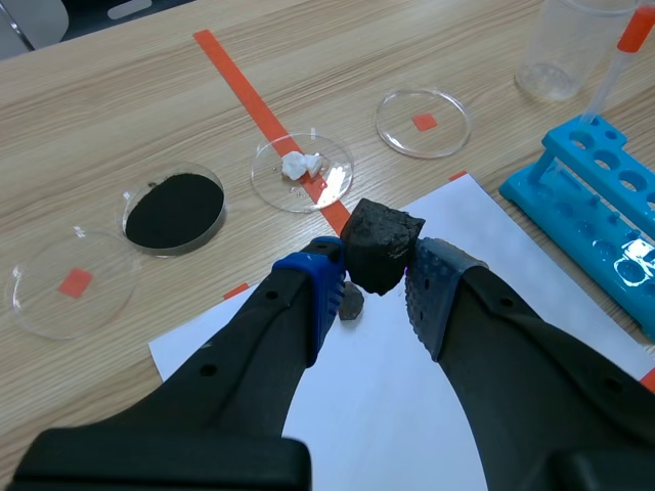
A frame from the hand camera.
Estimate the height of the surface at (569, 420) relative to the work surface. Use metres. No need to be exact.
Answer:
0.20 m.
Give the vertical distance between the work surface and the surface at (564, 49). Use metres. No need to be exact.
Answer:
0.05 m.
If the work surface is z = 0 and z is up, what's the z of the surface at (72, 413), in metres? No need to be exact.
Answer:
0.00 m.
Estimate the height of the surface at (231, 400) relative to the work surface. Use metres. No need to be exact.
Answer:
0.20 m.
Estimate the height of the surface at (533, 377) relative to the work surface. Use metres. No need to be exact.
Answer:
0.19 m.
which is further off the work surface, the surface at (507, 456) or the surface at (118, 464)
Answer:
The surface at (118, 464).
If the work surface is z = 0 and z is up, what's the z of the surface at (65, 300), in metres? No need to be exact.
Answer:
0.00 m.
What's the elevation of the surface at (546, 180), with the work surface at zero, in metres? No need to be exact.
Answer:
0.02 m.
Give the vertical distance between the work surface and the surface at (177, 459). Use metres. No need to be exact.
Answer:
0.22 m.
